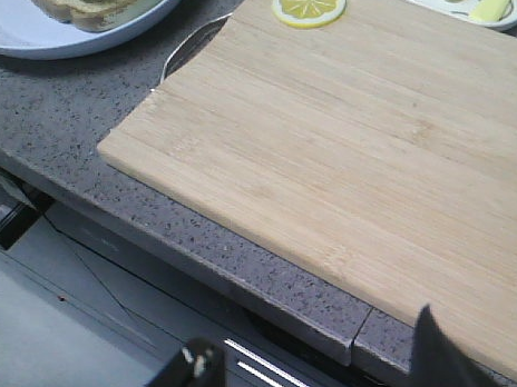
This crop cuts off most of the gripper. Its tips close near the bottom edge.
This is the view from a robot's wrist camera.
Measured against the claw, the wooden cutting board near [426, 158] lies right.
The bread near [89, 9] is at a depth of 44.1 centimeters.
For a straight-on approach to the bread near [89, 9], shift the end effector 17.6 centimeters left and 7.7 centimeters up.
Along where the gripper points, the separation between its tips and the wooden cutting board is 25.1 centimeters.
